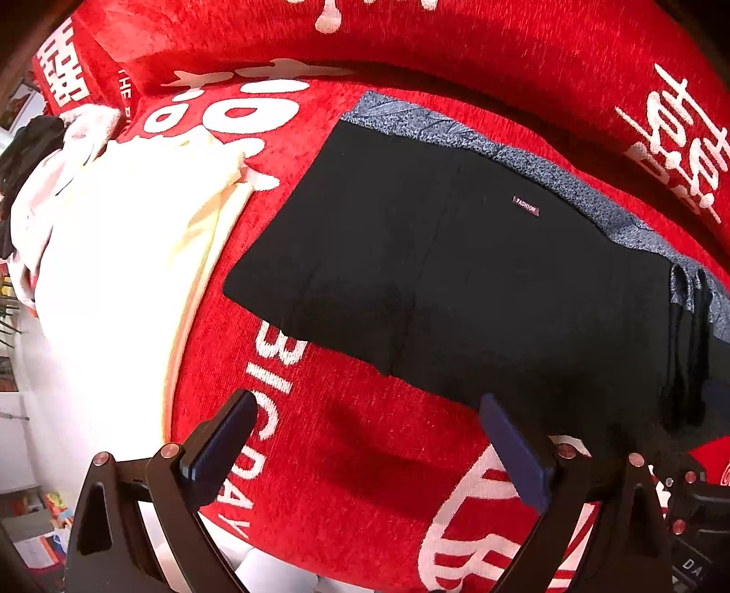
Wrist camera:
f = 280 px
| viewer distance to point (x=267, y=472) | 6.5 in |
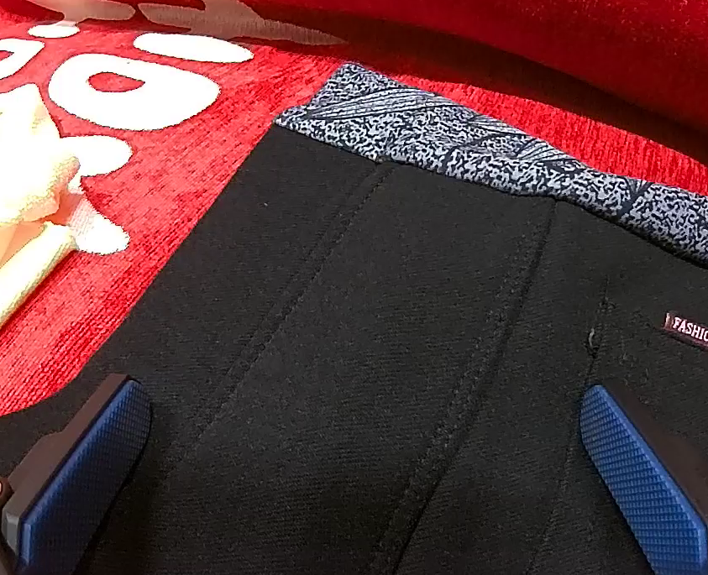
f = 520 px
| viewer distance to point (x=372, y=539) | 3.6 in |
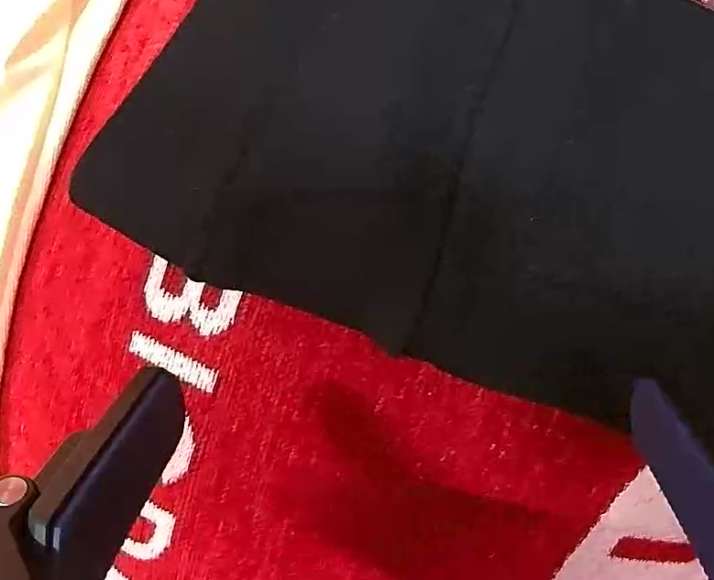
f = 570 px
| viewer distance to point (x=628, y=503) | 6.4 in |
